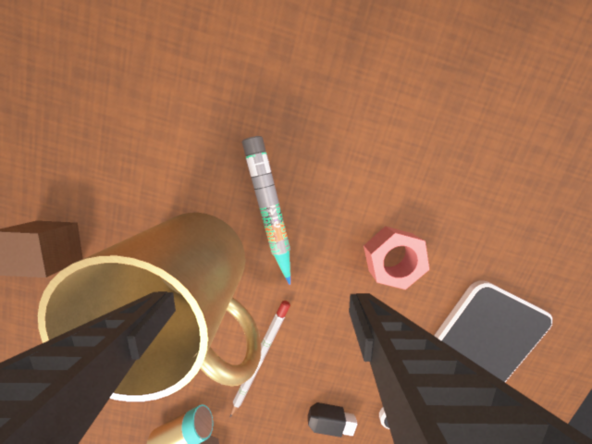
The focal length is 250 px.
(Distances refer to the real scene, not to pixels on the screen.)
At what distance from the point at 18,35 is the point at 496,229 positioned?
360 millimetres

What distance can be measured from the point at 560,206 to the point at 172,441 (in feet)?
1.191

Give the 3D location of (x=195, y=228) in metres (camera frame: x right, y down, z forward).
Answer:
(-0.062, 0.004, 0.156)

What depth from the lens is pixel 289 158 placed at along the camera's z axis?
0.600 feet

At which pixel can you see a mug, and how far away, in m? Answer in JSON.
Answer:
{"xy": [193, 270], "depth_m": 0.119}

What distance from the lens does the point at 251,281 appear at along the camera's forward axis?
0.205m

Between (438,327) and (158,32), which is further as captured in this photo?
(438,327)

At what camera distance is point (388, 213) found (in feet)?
0.633

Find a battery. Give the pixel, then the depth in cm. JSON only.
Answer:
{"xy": [185, 428], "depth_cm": 21.1}

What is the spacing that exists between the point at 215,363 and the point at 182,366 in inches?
0.66

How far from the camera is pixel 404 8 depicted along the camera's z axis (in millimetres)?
162

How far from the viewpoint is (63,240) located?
7.12 inches

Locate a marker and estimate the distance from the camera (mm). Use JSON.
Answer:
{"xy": [267, 201], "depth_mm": 175}

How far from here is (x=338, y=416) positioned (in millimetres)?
223

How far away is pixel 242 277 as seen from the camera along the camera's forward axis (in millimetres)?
204

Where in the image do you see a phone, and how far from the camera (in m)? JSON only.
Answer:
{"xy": [492, 329], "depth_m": 0.208}

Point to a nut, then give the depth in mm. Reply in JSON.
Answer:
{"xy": [403, 268], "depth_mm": 193}

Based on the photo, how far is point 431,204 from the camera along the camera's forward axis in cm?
19.2

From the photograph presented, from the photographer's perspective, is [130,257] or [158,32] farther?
[158,32]

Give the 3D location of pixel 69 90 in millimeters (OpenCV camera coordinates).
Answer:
(-153, -89, 171)

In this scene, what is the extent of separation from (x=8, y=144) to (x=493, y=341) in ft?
1.315

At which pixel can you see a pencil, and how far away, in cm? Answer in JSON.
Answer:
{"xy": [265, 347], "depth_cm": 21.1}

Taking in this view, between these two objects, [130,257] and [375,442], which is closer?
[130,257]
